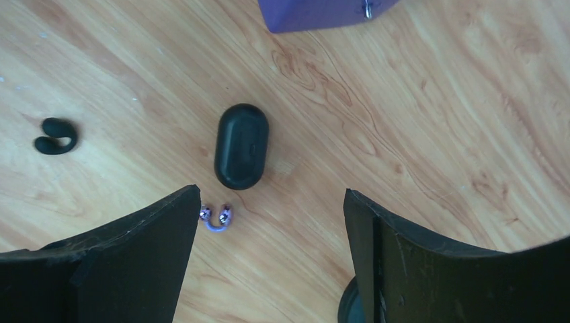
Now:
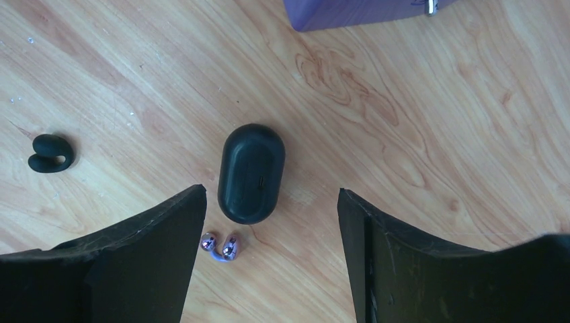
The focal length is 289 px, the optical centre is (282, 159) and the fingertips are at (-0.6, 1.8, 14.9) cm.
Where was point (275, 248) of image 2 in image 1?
[262, 216]
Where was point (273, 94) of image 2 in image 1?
[256, 82]
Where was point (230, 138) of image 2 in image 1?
[224, 115]
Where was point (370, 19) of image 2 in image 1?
[325, 25]
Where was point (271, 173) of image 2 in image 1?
[259, 143]
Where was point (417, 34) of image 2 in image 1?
[358, 37]
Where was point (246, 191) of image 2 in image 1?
[239, 159]
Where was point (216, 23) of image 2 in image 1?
[208, 25]
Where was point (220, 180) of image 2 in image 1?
[217, 151]
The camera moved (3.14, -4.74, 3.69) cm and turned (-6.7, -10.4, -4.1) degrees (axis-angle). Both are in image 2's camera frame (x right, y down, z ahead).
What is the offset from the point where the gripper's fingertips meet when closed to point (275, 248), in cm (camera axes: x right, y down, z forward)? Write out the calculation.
Same point in image 1: (262, 216)
Lens distortion: small
Corrected for the turn = (262, 216) rotated by (6.7, 10.4, 4.1) degrees = (312, 182)
Parallax in y = 182 − 248 = -66 px
Pixels from centre = 182 − 159 = 23 px
Depth = (focal length × move down − pixels from centre × move ahead) ÷ parallax = (289 × (-4.74) − 23 × 3.69) ÷ (-66) = (-1369.86 − 84.87) ÷ (-66) = -1454.73 ÷ (-66) = 22.0 cm
Right of the camera = (x − centre x) × depth ÷ focal length = (275 − 282) × 22.0 ÷ 289 = -0.5 cm
Down from the camera = (y − centre y) × depth ÷ focal length = (248 − 159) × 22.0 ÷ 289 = 6.8 cm
Offset = (right, down, depth) − fingertips = (-0.5, 6.8, 22.0) − (-0.6, 1.8, 14.9) = (0.1, 5.0, 7.1) cm
Is that point where the fingertips would close? no
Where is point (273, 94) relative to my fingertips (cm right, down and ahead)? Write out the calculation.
Same point in image 1: (256, 82)
Lens distortion: small
Corrected for the turn = (256, 82) rotated by (6.7, 10.4, 4.1) degrees = (316, 44)
Parallax in y = 44 − 94 = -50 px
Pixels from centre = 44 − 159 = -115 px
Depth = (focal length × move down − pixels from centre × move ahead) ÷ parallax = (289 × (-4.74) − (-115) × 3.69) ÷ (-50) = (-1369.86 − (-424.35)) ÷ (-50) = -945.51 ÷ (-50) = 18.9 cm
Right of the camera = (x − centre x) × depth ÷ focal length = (273 − 282) × 18.9 ÷ 289 = -0.6 cm
Down from the camera = (y − centre y) × depth ÷ focal length = (94 − 159) × 18.9 ÷ 289 = -4.3 cm
Offset = (right, down, depth) − fingertips = (-0.6, -4.3, 18.9) − (-0.6, 1.8, 14.9) = (0.0, -6.1, 4.0) cm
Is that point where the fingertips would close? no
